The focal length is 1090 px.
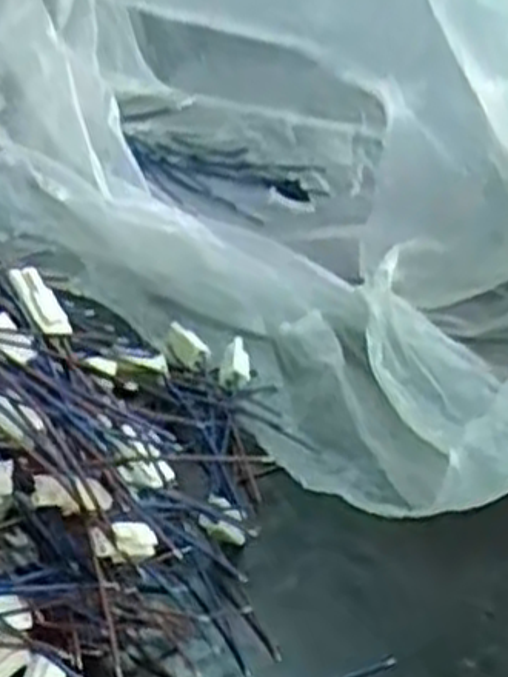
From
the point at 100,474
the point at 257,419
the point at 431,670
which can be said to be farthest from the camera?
the point at 257,419

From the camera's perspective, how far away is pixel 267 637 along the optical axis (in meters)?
0.349

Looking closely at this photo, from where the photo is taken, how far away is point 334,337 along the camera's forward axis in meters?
0.459

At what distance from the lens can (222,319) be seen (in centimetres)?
46.5

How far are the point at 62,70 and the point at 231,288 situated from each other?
5.53 inches

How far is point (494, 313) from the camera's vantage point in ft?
1.608

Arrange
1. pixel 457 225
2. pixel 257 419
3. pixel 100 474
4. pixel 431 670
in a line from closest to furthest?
1. pixel 100 474
2. pixel 431 670
3. pixel 257 419
4. pixel 457 225

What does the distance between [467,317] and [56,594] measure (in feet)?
0.832

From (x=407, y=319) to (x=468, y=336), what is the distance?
0.151ft

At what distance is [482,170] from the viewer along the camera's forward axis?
0.487 meters

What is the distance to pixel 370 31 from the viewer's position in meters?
0.469

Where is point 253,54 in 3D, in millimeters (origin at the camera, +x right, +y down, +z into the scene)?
(0, -151, 618)

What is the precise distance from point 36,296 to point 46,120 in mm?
205

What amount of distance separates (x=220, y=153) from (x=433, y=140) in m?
0.132

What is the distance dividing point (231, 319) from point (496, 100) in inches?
5.33

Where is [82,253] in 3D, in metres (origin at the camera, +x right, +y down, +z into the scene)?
(-0.071, -0.034, 0.462)

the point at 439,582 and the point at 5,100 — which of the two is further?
the point at 5,100

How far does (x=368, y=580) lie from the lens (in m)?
0.371

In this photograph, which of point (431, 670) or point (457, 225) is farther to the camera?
point (457, 225)

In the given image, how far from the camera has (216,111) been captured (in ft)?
2.011

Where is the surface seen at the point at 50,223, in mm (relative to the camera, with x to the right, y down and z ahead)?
(-83, -46, 458)

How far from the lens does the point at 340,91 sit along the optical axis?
2.112 ft

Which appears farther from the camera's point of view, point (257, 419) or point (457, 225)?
point (457, 225)
